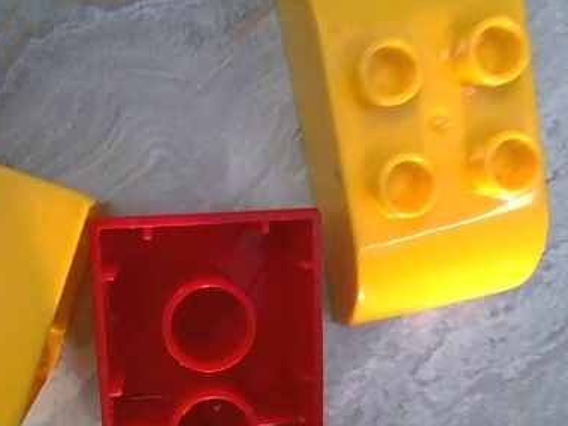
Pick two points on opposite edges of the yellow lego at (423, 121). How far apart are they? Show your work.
Actual span ≈ 3.5 cm
Edges: (304, 143), (535, 102)
Span in the image = √((535 − 304)² + (143 − 102)²) = 235 px
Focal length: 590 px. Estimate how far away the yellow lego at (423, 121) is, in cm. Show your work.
Depth = focal length × actual span ÷ span in the image = 590 × 3.5 ÷ 235 = 8.8 cm
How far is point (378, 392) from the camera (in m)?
0.112
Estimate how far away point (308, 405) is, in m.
0.082
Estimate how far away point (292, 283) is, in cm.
8.4
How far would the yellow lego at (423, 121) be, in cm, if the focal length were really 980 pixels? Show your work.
Depth = focal length × actual span ÷ span in the image = 980 × 3.5 ÷ 235 = 14.6 cm
